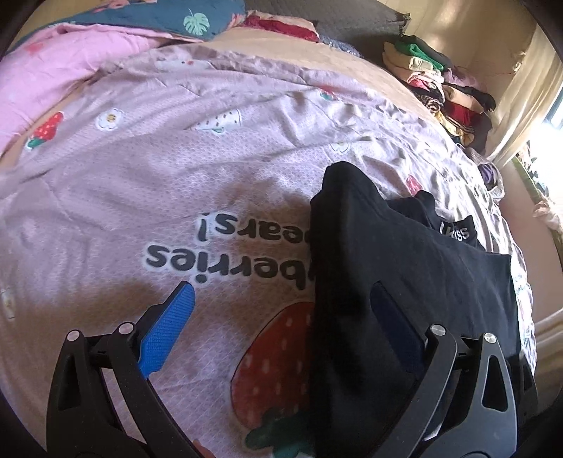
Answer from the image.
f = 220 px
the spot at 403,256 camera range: 161 millimeters
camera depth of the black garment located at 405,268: 156 millimeters
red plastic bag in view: NO
